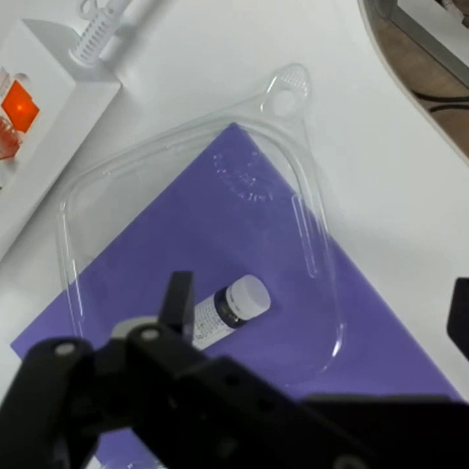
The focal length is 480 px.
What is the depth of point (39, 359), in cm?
10.4
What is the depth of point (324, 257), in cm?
25.5
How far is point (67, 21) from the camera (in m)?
0.278
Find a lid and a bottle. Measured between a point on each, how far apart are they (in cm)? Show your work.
Lid: at (202, 204), depth ≈ 27.5 cm
Bottle: at (240, 301), depth ≈ 25.5 cm
Difference in the image plane ≈ 5.8 cm
Depth difference = 27.5 - 25.5 = 2.0 cm
Distance = sqrt(difference in the image plane^2 + depth difference^2) = sqrt(5.8^2 + 2.0^2) = 6.1 cm
